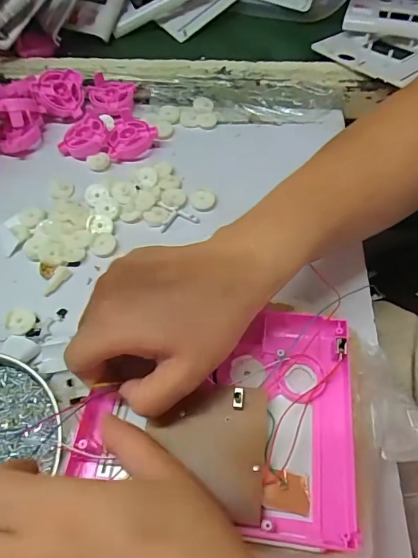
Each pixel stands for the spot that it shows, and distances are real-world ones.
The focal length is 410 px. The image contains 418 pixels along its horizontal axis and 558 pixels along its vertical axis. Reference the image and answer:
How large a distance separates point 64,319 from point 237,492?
7.54 inches

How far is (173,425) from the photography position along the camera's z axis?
9.76 inches

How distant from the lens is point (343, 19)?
0.540 metres

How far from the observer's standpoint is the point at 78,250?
14.37 inches

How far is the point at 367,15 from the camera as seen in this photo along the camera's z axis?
0.543m

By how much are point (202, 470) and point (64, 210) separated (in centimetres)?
27.0

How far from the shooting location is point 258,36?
60.7 cm

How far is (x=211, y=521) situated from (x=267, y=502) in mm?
64

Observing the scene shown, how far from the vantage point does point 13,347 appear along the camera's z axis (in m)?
0.316

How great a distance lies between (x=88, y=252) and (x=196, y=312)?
0.613ft

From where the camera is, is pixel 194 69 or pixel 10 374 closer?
pixel 10 374

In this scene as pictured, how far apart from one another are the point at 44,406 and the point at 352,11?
59.2 centimetres

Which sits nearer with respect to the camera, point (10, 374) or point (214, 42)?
point (10, 374)

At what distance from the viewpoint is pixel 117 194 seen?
1.306 ft

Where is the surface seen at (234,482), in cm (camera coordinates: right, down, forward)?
(1.5, 11.4, 22.8)

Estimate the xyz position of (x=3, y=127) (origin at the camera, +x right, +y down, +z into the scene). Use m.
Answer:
(-0.214, -0.157, 0.430)

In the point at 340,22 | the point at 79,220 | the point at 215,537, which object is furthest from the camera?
the point at 340,22

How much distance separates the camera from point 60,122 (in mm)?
472

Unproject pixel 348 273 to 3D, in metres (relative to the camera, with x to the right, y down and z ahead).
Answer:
(0.110, -0.004, 0.325)

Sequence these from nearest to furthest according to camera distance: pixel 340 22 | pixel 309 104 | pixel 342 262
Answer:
1. pixel 342 262
2. pixel 309 104
3. pixel 340 22

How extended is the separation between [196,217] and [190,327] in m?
0.191

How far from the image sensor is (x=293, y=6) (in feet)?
1.876

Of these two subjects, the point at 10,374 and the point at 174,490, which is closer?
the point at 174,490
